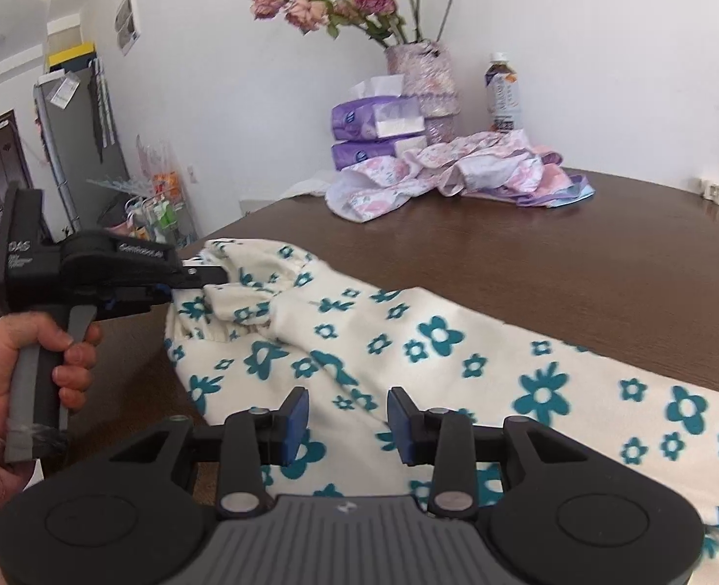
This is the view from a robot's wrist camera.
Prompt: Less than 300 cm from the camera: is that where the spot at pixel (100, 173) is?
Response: yes

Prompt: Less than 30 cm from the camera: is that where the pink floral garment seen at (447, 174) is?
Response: no

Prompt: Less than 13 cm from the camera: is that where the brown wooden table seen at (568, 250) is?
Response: no

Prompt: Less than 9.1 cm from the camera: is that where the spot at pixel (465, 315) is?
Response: no

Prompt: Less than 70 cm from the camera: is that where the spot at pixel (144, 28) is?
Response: no

